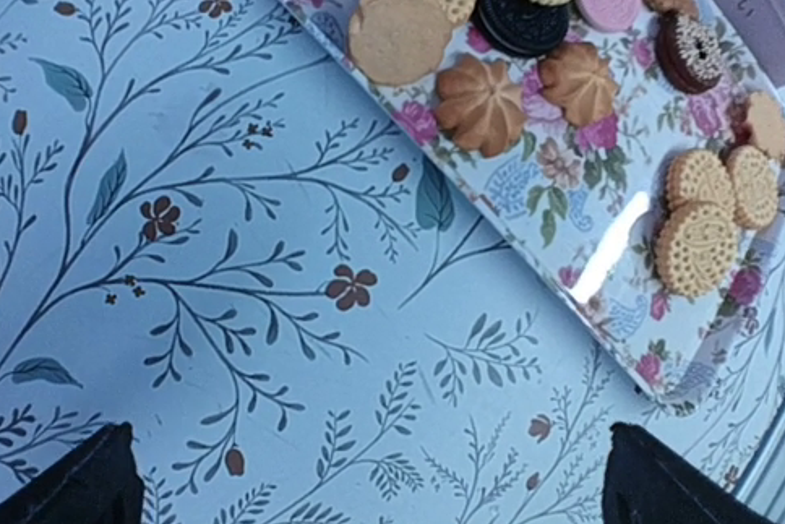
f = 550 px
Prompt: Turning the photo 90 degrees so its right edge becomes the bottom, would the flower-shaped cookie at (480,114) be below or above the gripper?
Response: Below

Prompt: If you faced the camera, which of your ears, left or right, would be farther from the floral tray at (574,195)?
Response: Right

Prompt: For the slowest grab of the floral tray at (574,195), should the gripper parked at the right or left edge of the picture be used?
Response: Left

